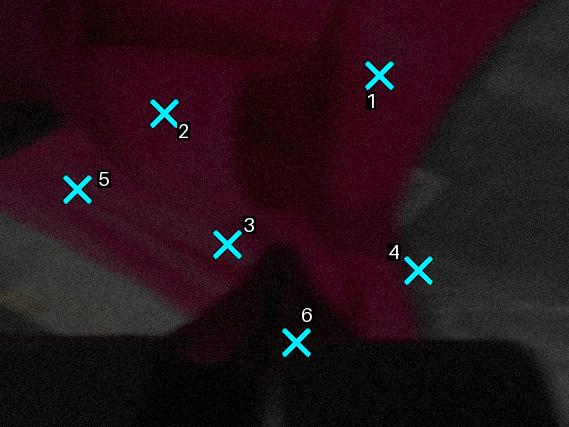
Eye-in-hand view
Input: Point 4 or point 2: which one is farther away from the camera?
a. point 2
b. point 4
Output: b
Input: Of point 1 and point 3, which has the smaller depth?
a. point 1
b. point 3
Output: a
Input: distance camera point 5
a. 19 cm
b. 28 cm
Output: a
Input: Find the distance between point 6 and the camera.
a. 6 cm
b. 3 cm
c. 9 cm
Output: b
